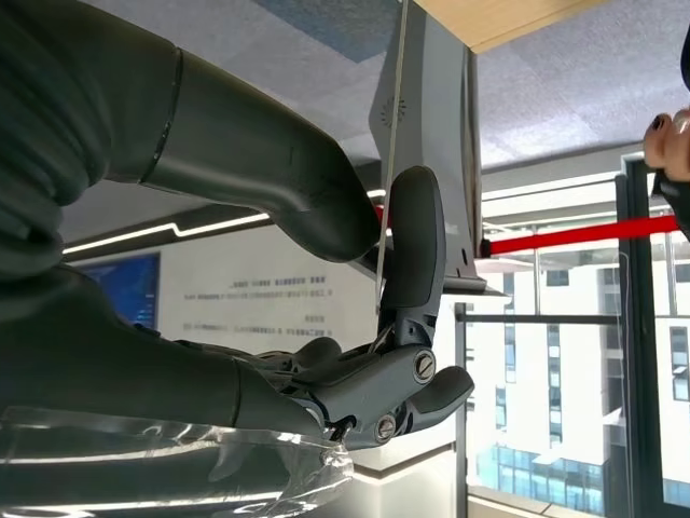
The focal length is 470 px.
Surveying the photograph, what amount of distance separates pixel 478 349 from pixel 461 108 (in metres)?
3.12

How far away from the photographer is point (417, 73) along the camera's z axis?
128.1cm

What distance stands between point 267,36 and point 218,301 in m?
3.37

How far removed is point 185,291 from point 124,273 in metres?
1.85

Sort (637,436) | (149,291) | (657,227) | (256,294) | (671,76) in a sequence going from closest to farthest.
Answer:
(657,227) → (671,76) → (637,436) → (256,294) → (149,291)

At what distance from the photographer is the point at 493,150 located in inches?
126.18

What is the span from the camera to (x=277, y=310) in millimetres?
4124

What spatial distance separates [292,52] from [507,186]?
218.1cm

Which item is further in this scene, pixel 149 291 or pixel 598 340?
pixel 149 291

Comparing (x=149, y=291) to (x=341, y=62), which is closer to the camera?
(x=341, y=62)

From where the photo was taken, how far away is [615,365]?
333.1 cm

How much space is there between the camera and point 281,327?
4.06m

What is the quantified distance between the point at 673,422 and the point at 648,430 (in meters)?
0.29

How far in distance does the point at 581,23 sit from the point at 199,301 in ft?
14.49

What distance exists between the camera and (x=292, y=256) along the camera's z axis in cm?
409.3

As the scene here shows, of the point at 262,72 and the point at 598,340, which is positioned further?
the point at 598,340

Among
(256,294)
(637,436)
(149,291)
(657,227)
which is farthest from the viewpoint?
(149,291)

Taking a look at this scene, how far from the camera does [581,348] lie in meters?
3.50

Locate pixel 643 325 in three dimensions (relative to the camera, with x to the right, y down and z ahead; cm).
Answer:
(203.4, 45.2, 297.5)

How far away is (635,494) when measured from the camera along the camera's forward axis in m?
2.82

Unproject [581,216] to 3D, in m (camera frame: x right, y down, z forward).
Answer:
(2.017, -0.364, 3.783)

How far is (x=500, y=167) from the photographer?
3588mm

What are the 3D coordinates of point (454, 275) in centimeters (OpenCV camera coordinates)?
(29.9, 4.5, 124.3)
